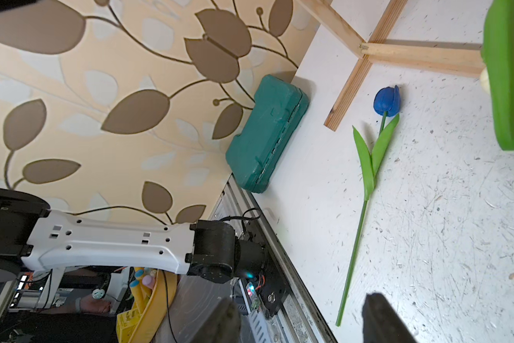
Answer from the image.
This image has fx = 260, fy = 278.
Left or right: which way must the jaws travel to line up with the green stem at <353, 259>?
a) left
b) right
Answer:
b
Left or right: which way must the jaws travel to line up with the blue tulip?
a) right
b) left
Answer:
a
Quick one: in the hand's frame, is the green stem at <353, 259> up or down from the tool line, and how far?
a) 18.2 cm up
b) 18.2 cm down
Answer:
b
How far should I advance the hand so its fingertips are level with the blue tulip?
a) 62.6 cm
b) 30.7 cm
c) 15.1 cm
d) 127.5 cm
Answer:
b
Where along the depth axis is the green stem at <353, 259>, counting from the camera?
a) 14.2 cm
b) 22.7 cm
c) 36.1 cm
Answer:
c
